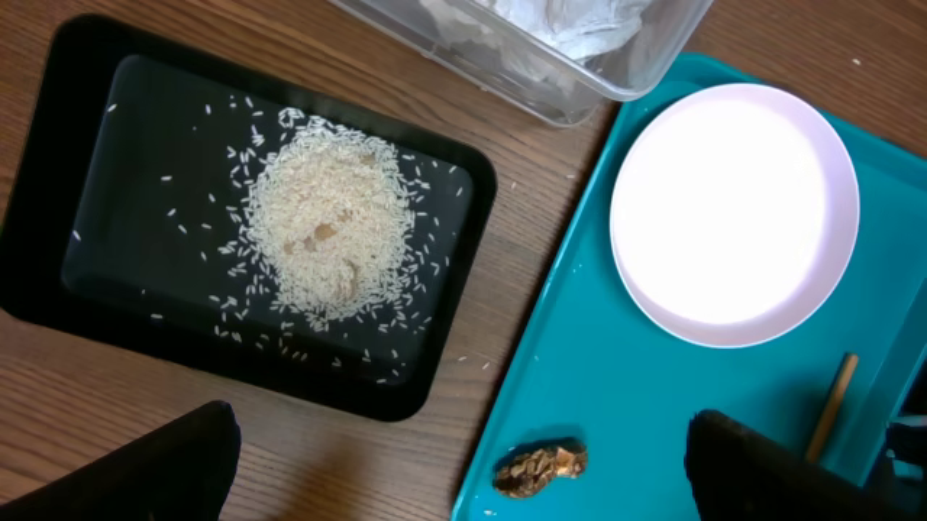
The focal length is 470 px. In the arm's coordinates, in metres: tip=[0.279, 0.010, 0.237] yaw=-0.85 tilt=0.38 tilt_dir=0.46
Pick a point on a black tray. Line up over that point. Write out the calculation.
Black tray: pixel (89, 287)
Going straight down, the gripper lands at: (427, 279)
Offset right in the image ≈ -0.229 m
Offset up in the image ≈ -0.005 m
Image right, in the arm's axes = (cos(yaw), sin(yaw)) = (cos(-0.85), sin(-0.85)) = (0.660, -0.751)
Image up, in the arm's axes = (-sin(yaw), cos(yaw)) = (0.751, 0.660)
Move = offset right × image right + offset up × image up = -0.229 × (0.660, -0.751) + (-0.005) × (0.751, 0.660) = (-0.155, 0.169) m
Target = tip + move = (0.279, 0.010) + (-0.155, 0.169) = (0.124, 0.179) m
Length of the move = √((-0.155)² + 0.169²) = 0.229 m
Already lined up (within 0.02 m)? 0.229 ≥ 0.02, so no
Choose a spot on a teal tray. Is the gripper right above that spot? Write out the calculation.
Teal tray: pixel (610, 384)
Going straight down, the gripper lands at: (427, 279)
Offset right in the image ≈ 0.138 m
Offset up in the image ≈ -0.080 m
Image right, in the arm's axes = (cos(yaw), sin(yaw)) = (cos(-0.85), sin(-0.85)) = (0.660, -0.751)
Image up, in the arm's axes = (-sin(yaw), cos(yaw)) = (0.751, 0.660)
Move = offset right × image right + offset up × image up = 0.138 × (0.660, -0.751) + (-0.080) × (0.751, 0.660) = (0.031, -0.156) m
Target = tip + move = (0.279, 0.010) + (0.031, -0.156) = (0.310, -0.146) m
Length of the move = √(0.031² + (-0.156)²) = 0.159 m
Lined up (within 0.02 m)? 0.159 ≥ 0.02, so no
